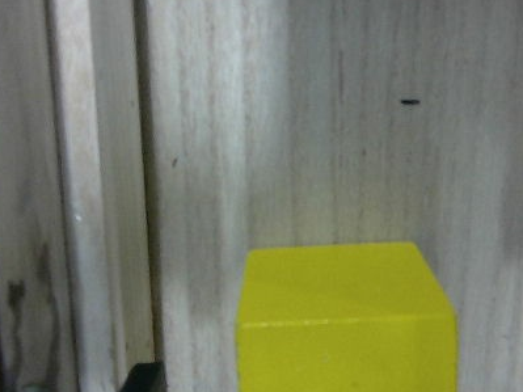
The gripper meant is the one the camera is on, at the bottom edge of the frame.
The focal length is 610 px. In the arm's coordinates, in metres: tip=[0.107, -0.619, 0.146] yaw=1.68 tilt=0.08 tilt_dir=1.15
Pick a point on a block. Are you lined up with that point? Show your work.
Block: at (348, 357)
Where the gripper would land: (346, 373)
Error right in the image ≈ -0.002 m
Error up in the image ≈ 0.017 m
Image right, in the arm's axes = (cos(yaw), sin(yaw)) = (cos(1.68), sin(1.68)) = (-0.109, 0.994)
Image up, in the arm's axes = (-sin(yaw), cos(yaw)) = (-0.994, -0.109)
Move = error right × image right + error up × image up = -0.002 × (-0.109, 0.994) + 0.017 × (-0.994, -0.109) = (-0.017, -0.004) m
Goal = tip + move = (0.107, -0.619) + (-0.017, -0.004) = (0.090, -0.623) m
Distance to move = √((-0.017)² + (-0.004)²) = 0.017 m
Lined up (within 0.02 m)? 0.017 < 0.02, so yes
